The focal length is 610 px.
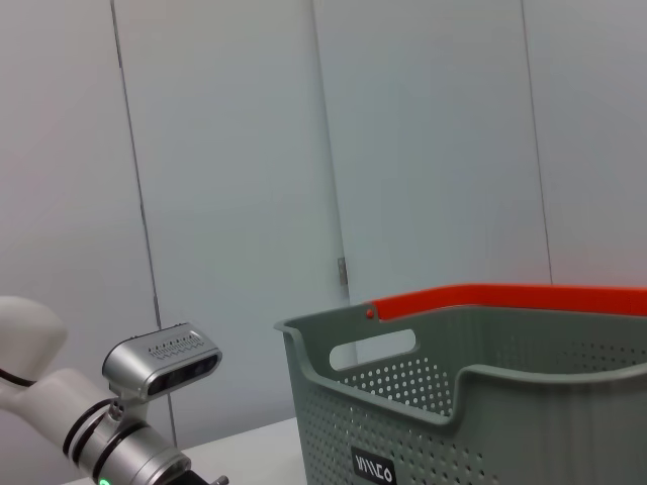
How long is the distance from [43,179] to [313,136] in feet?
1.275

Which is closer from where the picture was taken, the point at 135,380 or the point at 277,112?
the point at 135,380

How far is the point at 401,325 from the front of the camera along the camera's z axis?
67.1 centimetres

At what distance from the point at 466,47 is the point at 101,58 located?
48.3 centimetres

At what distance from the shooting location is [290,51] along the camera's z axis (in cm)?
93.7

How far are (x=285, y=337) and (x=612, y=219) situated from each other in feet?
1.067

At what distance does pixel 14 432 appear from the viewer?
2.671ft

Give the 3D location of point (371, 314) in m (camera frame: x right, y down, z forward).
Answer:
(0.045, 0.076, 0.658)

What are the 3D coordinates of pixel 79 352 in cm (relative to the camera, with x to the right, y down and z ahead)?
(-34.1, 14.7, 84.2)

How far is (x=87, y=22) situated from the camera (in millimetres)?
826

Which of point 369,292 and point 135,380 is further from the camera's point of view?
point 369,292

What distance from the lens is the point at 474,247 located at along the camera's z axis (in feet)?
2.426

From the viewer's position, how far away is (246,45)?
2.991 feet

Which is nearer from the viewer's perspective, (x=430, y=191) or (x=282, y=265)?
(x=430, y=191)

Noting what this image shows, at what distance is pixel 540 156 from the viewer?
0.643 metres

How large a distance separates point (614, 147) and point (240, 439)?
60.6 cm

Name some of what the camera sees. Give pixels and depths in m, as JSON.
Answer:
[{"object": "bin", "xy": [525, 404], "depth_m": 0.323}]

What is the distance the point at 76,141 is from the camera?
827 millimetres
